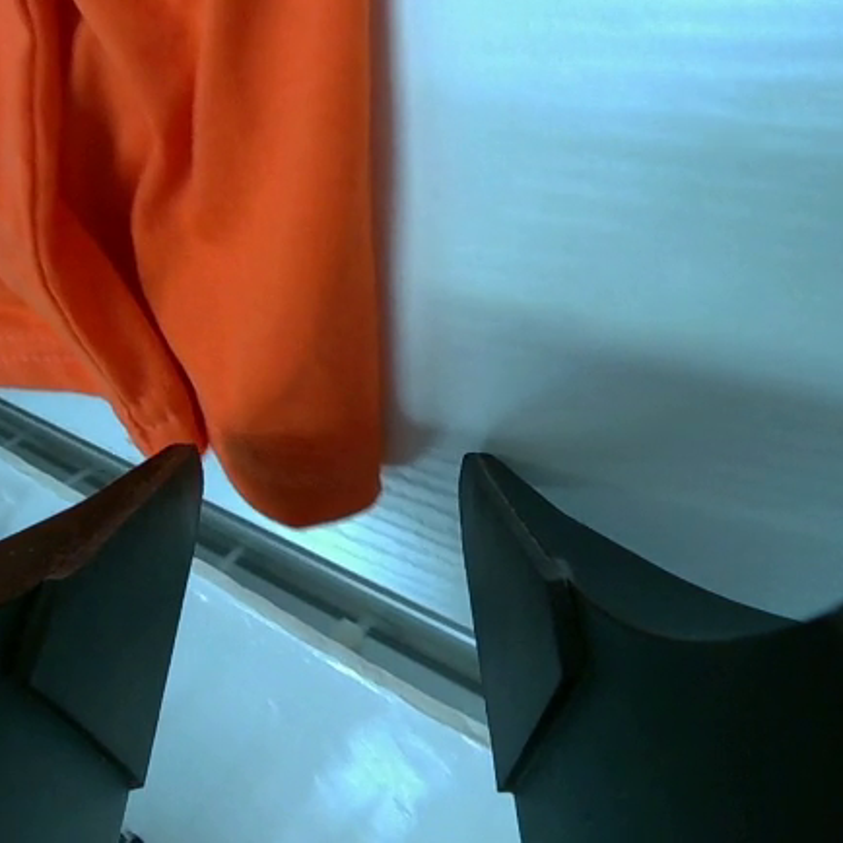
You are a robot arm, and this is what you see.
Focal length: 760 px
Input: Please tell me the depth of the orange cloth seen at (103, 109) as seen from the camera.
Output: 155 mm
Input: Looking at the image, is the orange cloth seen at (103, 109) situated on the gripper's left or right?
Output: Left
